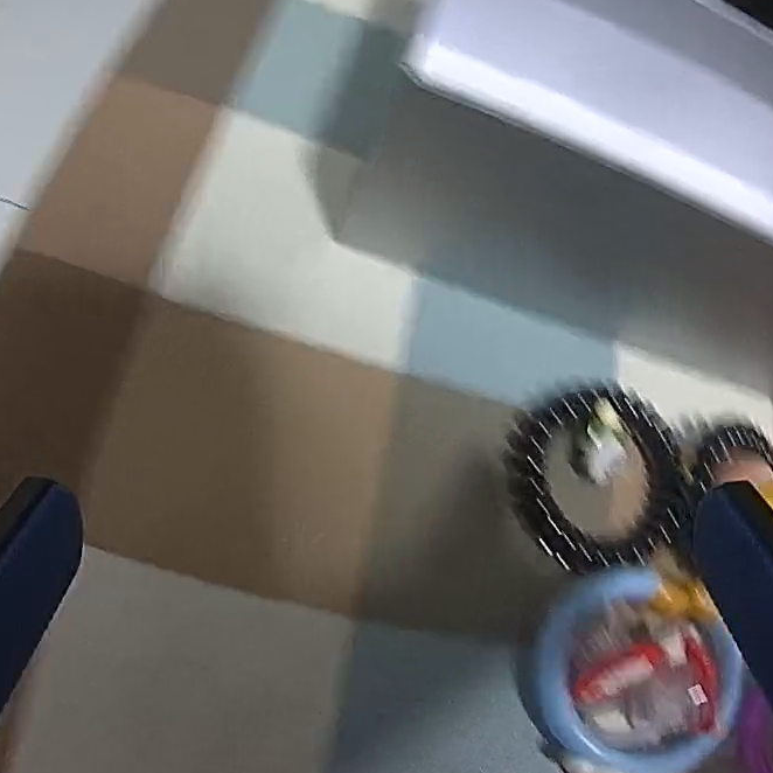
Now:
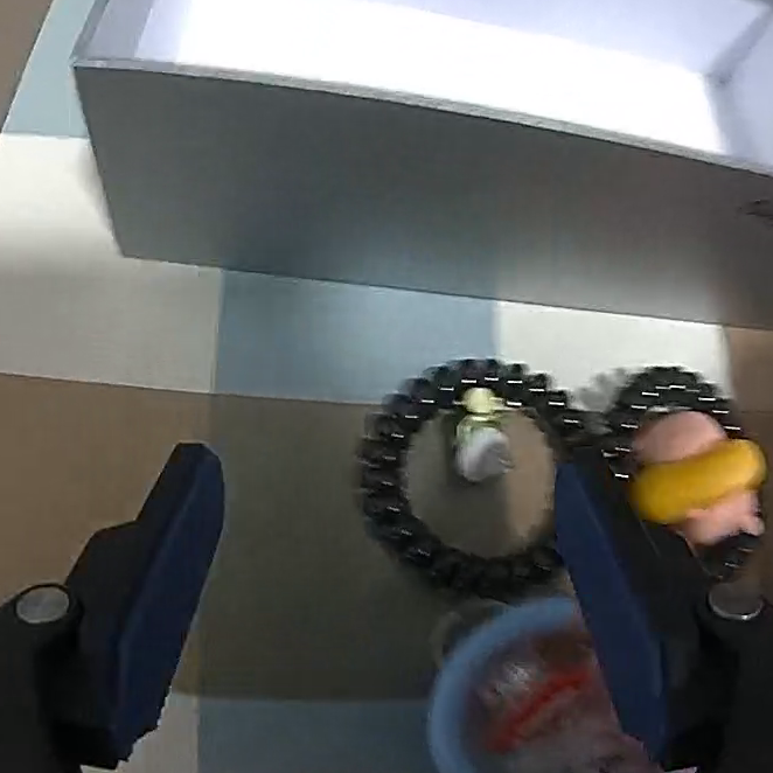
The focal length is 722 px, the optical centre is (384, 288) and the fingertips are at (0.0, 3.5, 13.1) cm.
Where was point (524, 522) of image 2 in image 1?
[621, 518]
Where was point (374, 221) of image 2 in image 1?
[542, 256]
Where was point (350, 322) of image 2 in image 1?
[511, 333]
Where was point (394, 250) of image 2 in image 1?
[552, 283]
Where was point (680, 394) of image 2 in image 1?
[747, 442]
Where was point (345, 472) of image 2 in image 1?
[496, 454]
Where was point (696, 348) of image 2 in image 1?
[756, 411]
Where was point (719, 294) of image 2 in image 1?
out of view
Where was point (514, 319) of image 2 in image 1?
[629, 356]
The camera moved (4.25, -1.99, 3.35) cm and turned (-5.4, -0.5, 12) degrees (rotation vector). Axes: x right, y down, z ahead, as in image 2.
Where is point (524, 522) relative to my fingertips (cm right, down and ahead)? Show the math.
In image 1: (621, 518)
Lens distortion: too large to triangulate
Depth by eye ≈ 14.5 cm
Right of the camera ≈ 3.0 cm
Down from the camera ≈ 5.0 cm
From the fingertips = (right, down, depth) − fingertips = (3.0, 5.0, 14.5) − (0.0, 3.5, 13.1) = (3.0, 1.5, 1.4) cm
Would closing now pinch that exact spot? maybe
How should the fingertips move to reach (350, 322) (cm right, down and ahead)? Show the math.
In image 1: (511, 333)
Lens distortion: small
Without the rotation = (511, 333) rotated by (5.4, 0.5, -12) degrees = (517, 237)
Parallax in x = 517 − 350 = 167 px
Pixels from centre = 517 − 384 = 133 px
Depth = (focal length × move right − pixels from centre × move ahead) / parallax = (722 × 4.25 − 133 × 3.35) / 167 = (3068.5 − 445.55) / 167 = 2622.95 / 167 = 15.7 cm
Right of the camera = (x − centre x) × depth / focal length = (350 − 384) × 15.7 / 722 = -0.7 cm
Down from the camera = (y − centre y) × depth / focal length = (322 − 288) × 15.7 / 722 = 0.7 cm
From the fingertips = (right, down, depth) − fingertips = (-0.7, 0.7, 15.7) − (0.0, 3.5, 13.1) = (-0.7, -2.8, 2.6) cm
Would closing now pinch that exact spot? no
